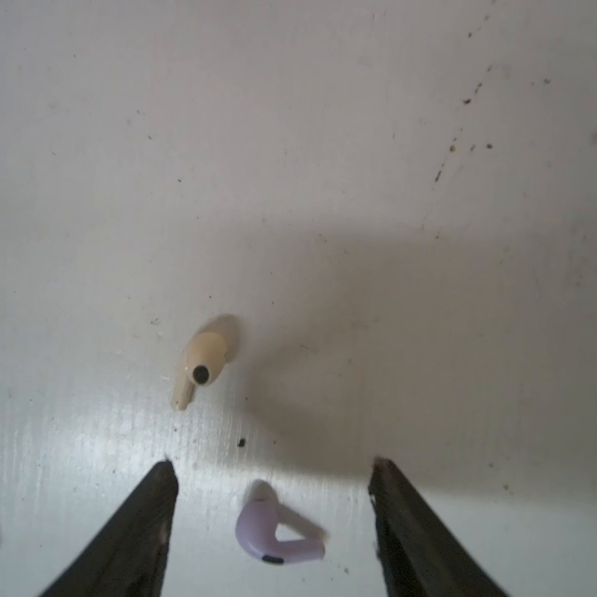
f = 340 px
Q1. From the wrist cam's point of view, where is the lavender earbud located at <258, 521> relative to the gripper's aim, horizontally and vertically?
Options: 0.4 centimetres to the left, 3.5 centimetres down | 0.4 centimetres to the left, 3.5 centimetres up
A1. 0.4 centimetres to the left, 3.5 centimetres down

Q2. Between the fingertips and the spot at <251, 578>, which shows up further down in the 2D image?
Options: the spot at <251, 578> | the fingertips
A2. the spot at <251, 578>

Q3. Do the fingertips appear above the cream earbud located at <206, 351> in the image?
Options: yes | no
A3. no

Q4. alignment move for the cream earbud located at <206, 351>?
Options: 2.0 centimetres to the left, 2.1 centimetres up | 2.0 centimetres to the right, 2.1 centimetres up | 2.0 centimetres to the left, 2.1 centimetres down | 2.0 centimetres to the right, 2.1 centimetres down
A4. 2.0 centimetres to the left, 2.1 centimetres up

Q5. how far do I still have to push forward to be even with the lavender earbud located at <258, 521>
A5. 1.0 centimetres

